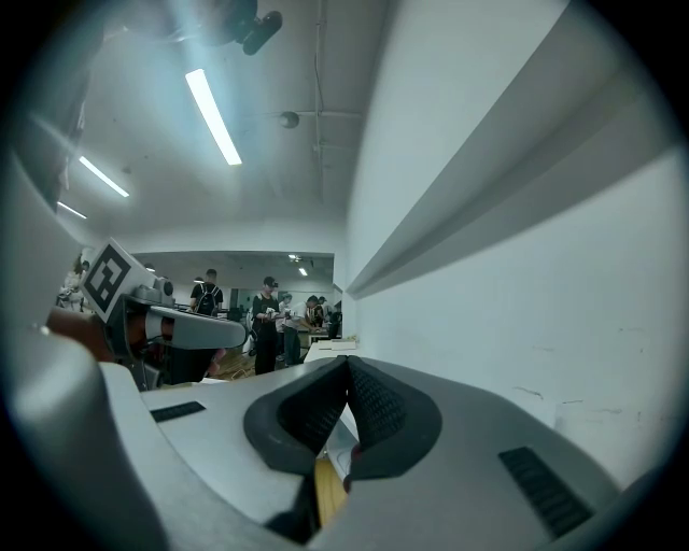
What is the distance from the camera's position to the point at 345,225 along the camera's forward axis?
9.692ft

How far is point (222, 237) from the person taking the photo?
262.9 centimetres

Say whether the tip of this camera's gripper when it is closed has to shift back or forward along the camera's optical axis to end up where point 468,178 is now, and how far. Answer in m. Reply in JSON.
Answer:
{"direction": "forward", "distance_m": 0.211}

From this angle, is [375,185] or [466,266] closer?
[466,266]

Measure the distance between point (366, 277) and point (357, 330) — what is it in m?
1.04

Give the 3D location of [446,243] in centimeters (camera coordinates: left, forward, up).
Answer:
(-36.3, 54.6, 12.3)

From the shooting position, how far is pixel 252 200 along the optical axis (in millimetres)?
2811

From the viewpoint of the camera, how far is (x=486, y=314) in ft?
1.19

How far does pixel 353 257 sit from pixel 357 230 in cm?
31.1

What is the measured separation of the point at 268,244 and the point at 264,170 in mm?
1276

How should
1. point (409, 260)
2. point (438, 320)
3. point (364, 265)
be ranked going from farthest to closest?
1. point (364, 265)
2. point (409, 260)
3. point (438, 320)

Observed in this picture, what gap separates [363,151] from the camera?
1339 millimetres

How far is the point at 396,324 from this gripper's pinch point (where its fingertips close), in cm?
95.3

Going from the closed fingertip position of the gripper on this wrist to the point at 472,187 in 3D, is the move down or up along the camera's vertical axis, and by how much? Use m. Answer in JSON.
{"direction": "up", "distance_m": 0.298}

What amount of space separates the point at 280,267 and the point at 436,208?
4.36 meters

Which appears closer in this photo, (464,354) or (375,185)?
(464,354)

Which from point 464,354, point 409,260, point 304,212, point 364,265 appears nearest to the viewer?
point 464,354

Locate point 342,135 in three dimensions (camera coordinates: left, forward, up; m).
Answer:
(0.071, 1.599, 1.723)

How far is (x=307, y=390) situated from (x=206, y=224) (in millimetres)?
4015

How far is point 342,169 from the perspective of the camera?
217.2 cm

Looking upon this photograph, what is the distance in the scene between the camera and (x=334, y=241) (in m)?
2.87

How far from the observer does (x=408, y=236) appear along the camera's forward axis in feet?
2.21

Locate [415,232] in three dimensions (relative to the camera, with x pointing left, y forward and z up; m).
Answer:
(-0.277, 0.639, 0.184)

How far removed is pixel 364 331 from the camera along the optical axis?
5.971 feet

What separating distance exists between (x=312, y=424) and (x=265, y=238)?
316.2 centimetres

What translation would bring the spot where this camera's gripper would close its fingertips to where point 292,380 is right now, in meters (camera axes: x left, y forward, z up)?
(0.021, -0.036, 0.001)

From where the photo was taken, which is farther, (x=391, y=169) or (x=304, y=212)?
(x=304, y=212)
